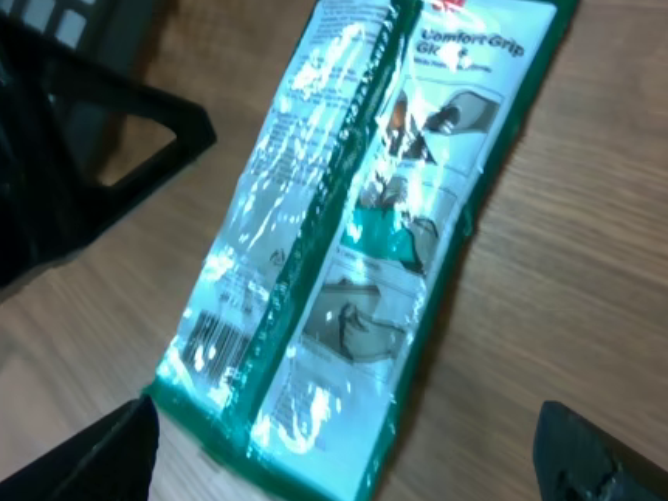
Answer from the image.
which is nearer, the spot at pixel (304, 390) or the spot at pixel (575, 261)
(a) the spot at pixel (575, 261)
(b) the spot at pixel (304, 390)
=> (a)
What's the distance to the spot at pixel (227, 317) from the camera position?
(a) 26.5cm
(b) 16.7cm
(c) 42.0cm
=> (a)
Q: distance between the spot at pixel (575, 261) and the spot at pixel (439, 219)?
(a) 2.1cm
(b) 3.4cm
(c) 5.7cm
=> (c)
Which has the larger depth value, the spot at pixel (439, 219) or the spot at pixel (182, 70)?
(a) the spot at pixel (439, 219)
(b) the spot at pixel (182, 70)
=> (b)
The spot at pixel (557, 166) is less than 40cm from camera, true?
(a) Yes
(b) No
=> (a)
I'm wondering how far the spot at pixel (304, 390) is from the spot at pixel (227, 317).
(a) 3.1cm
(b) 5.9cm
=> (b)
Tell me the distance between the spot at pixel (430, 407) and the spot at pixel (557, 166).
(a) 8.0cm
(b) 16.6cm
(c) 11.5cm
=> (c)
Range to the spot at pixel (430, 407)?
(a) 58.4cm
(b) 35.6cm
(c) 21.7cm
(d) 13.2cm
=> (c)
